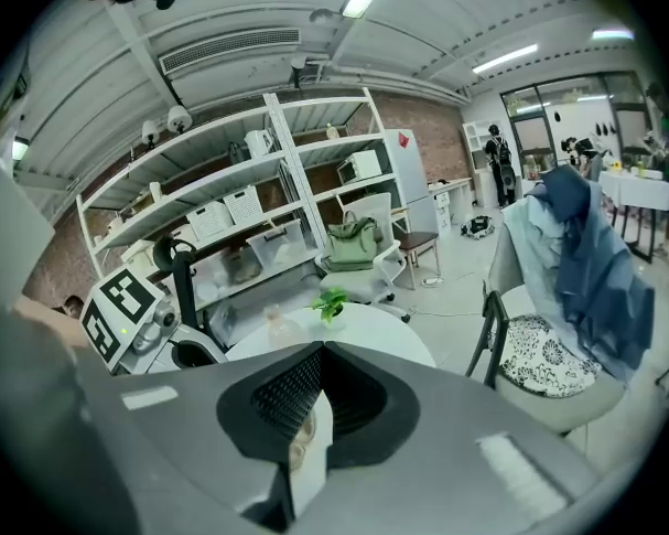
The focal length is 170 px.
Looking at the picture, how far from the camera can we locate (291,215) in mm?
1740

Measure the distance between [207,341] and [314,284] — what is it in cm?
159.4

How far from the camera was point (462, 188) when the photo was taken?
2.093m

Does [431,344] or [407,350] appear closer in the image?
[407,350]

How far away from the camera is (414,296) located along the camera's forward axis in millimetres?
1316

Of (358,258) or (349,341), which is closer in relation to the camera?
(349,341)

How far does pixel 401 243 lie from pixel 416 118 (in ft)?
8.486

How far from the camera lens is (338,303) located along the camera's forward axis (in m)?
0.331

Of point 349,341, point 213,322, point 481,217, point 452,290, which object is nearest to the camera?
point 349,341

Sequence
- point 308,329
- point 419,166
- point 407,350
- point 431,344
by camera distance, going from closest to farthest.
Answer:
point 407,350 → point 308,329 → point 431,344 → point 419,166

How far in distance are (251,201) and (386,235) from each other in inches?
38.72

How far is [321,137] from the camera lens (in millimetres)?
1670

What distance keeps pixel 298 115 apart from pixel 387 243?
56.11 inches

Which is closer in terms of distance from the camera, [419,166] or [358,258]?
[358,258]

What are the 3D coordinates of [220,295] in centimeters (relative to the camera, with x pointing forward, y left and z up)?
(103.1, 79.9, -20.0)

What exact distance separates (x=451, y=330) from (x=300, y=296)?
4.276 ft

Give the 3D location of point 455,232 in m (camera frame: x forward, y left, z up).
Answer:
(2.113, -1.778, 0.503)

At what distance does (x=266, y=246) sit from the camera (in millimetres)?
1162

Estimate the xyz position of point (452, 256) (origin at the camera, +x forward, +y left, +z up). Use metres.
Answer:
(1.627, -1.302, 0.113)

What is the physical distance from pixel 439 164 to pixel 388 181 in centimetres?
191.3

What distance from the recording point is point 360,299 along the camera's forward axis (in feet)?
3.002

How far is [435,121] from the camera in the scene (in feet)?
7.441

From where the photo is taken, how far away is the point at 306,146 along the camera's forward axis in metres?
1.131
